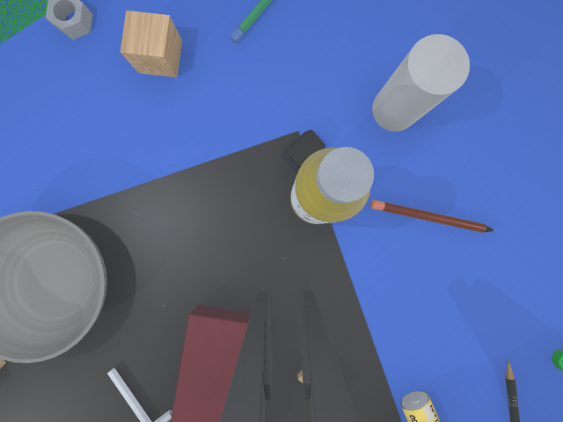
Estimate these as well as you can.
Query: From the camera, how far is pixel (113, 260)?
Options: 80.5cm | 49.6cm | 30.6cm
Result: 30.6cm
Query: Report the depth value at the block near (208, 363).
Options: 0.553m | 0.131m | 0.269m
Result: 0.269m
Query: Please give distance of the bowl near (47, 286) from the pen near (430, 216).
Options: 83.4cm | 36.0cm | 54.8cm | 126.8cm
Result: 36.0cm
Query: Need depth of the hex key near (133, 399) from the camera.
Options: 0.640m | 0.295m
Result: 0.295m
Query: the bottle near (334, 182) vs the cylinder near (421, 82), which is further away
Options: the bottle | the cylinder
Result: the cylinder
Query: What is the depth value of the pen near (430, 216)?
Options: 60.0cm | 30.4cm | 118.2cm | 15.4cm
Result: 30.4cm
